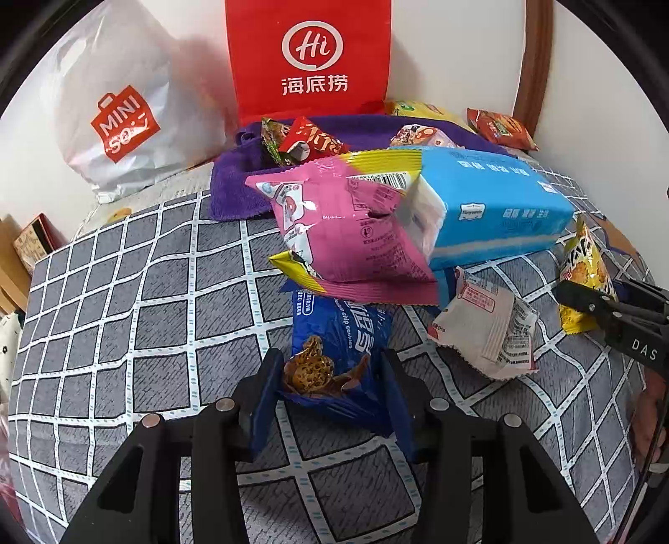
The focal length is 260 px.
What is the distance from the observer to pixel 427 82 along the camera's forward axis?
0.374m

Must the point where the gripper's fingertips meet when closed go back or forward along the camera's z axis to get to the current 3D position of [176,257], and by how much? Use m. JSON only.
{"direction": "forward", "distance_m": 0.040}

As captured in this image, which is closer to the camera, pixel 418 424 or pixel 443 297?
pixel 418 424

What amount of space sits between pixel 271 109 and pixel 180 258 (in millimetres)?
270

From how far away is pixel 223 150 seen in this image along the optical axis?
1.061 feet

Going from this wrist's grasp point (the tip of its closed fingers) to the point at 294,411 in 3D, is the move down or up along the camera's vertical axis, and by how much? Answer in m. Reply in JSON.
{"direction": "down", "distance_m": 0.020}

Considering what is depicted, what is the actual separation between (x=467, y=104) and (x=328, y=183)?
1.928 feet

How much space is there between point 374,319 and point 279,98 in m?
0.344

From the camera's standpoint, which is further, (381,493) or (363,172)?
(363,172)

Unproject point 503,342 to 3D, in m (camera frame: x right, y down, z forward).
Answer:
(0.089, 0.027, 0.108)

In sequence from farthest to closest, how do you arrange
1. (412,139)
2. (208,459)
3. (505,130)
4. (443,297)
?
(505,130) → (412,139) → (443,297) → (208,459)

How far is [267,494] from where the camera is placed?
0.077 m

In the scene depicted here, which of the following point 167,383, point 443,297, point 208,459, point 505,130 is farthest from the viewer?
point 505,130

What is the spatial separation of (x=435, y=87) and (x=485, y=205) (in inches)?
19.02

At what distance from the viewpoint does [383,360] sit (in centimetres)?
10.2

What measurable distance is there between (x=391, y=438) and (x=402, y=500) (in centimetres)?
2.9

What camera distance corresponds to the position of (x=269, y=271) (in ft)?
0.530

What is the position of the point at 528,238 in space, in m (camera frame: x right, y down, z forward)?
(0.155, -0.040, 0.153)

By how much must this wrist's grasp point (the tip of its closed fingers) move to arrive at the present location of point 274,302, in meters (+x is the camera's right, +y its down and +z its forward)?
(-0.032, -0.028, 0.016)

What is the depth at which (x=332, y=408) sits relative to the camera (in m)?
0.092

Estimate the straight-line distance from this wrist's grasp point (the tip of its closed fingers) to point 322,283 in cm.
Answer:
4.0

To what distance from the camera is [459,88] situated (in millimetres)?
386

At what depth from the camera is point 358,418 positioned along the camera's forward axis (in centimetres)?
9.3

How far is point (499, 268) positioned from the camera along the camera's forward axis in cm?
16.2

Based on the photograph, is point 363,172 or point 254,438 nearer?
point 254,438

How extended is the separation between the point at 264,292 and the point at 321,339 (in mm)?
61

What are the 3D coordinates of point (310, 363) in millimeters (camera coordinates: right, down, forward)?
(-8, 29, 101)
